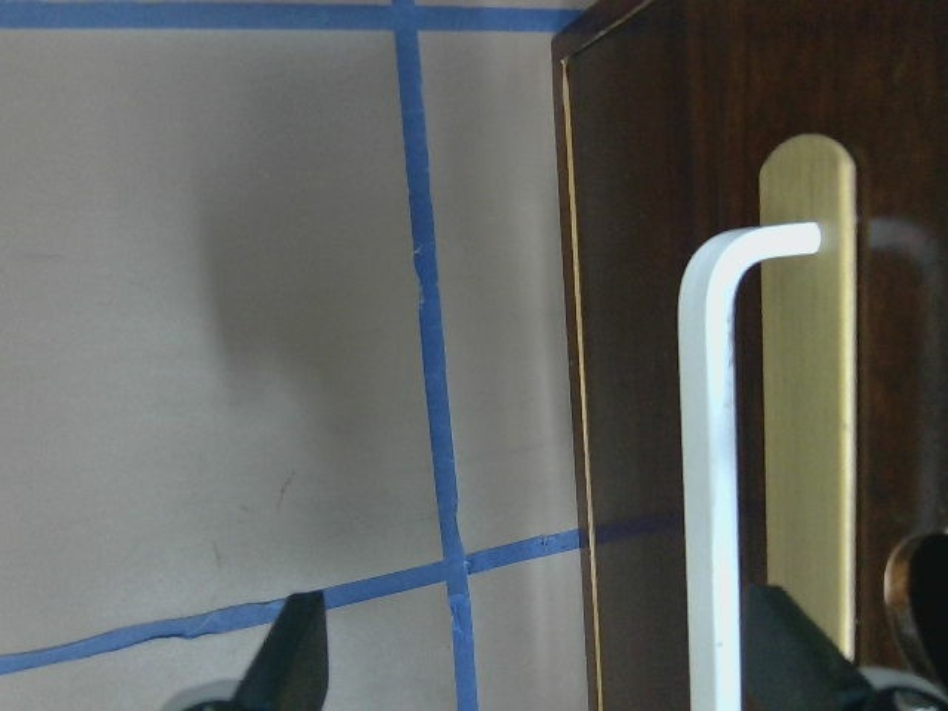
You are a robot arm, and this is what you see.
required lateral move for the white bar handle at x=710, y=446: Right.
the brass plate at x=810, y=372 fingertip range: 8.8 cm.
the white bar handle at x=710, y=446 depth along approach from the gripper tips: 0.6 cm.
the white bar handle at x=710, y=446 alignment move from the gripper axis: 4.2 cm right; 3.6 cm up.
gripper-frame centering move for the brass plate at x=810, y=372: 6.9 cm right; 5.3 cm up.
